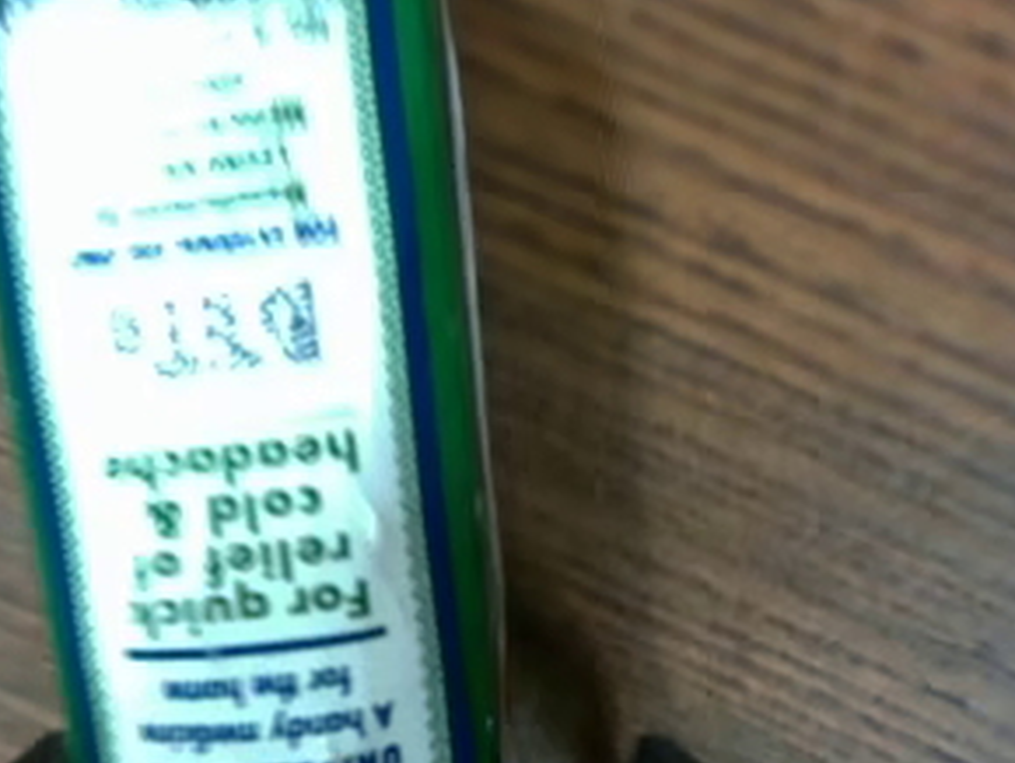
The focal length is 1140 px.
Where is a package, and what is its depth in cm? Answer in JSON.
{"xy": [204, 61], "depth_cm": 6.7}
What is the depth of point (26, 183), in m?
0.069
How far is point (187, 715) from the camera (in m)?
0.073
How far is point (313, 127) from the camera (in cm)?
6.8
